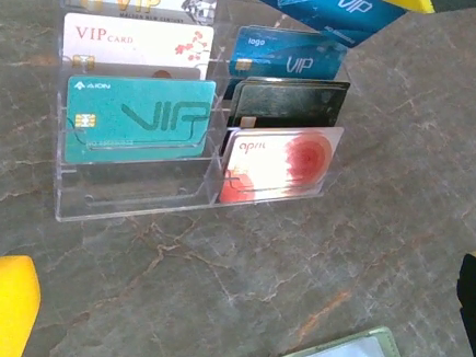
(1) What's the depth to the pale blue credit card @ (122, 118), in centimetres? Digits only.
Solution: 25
